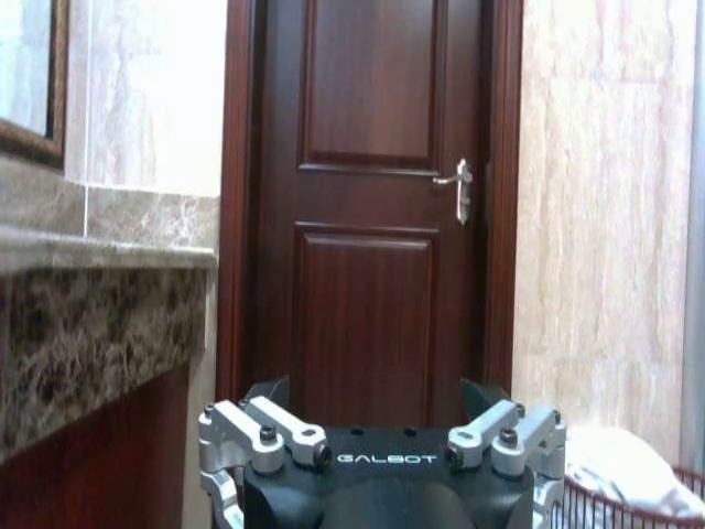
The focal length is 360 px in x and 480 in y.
Point [274, 444] lies at roughly 13.3 cm from the camera.
The range from the camera to point [671, 126] is 102.0 cm.
In camera coordinates, point [518, 247] has a depth of 100.4 cm.
The vector from point [274, 444] to point [518, 247] has a length of 99.8 cm.
